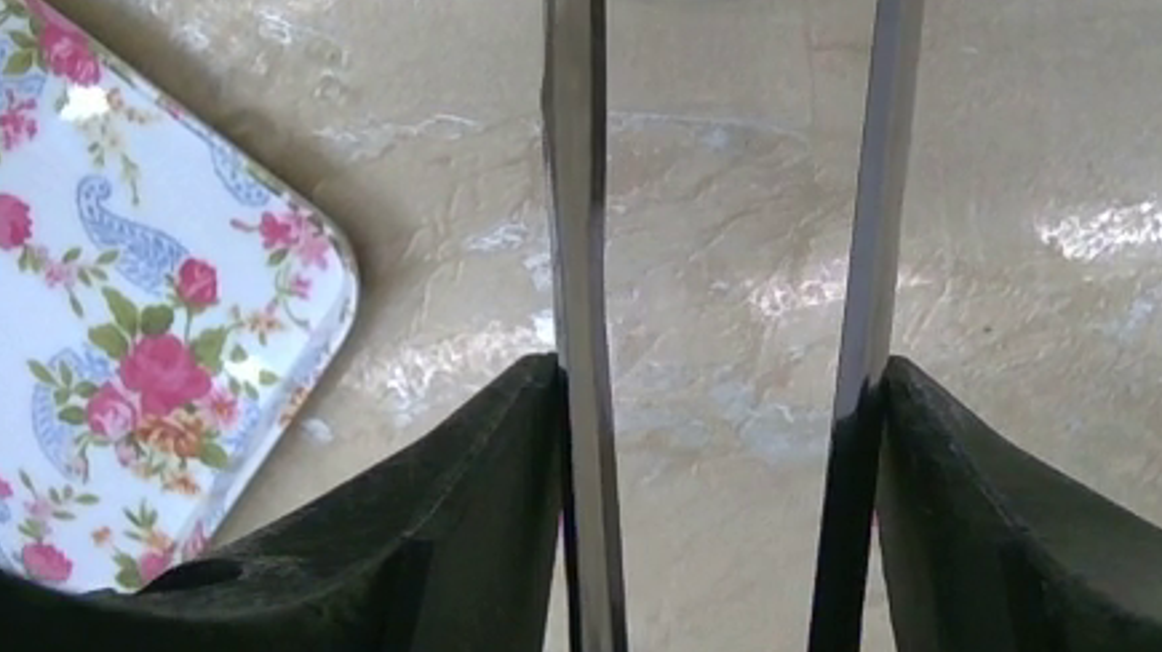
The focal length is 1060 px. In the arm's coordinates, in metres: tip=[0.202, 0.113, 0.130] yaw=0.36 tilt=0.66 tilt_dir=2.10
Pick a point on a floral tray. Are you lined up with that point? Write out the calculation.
Floral tray: at (100, 311)
Where the gripper would land if lowered vertically: (784, 220)
Gap right in the image ≈ -0.187 m
Gap up in the image ≈ -0.029 m
Image right, in the arm's axes = (cos(yaw), sin(yaw)) = (cos(0.36), sin(0.36)) = (0.936, 0.352)
Image up, in the arm's axes = (-sin(yaw), cos(yaw)) = (-0.352, 0.936)
Move = gap right × image right + gap up × image up = -0.187 × (0.936, 0.352) + (-0.029) × (-0.352, 0.936) = (-0.165, -0.093) m
New position = tip + move = (0.202, 0.113) + (-0.165, -0.093) = (0.037, 0.020) m
Length of the move = √((-0.165)² + (-0.093)²) = 0.189 m
Lined up (within 0.02 m)? 0.189 ≥ 0.02, so no
